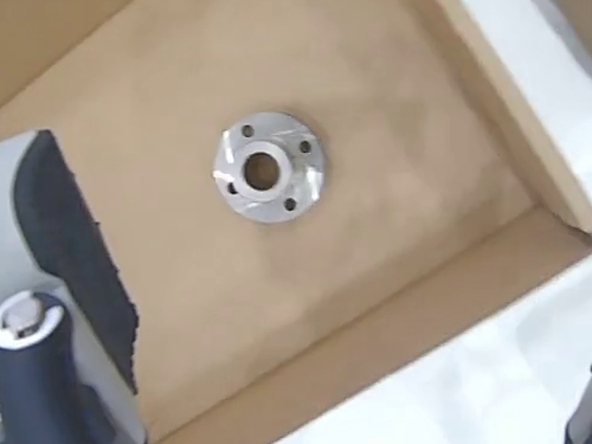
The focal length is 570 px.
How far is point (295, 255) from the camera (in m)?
0.29
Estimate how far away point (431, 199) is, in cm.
28.1
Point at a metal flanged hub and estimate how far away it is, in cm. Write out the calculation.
Location: (269, 160)
Endpoints: (269, 113), (269, 223)
Span in pixels = 223 - 113 = 110 px
Real span: about 5.4 cm
Distance from the camera = focal length * real span / span in pixels = 570 * 5.4 / 110 = 28.0 cm
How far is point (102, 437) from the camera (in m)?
0.07
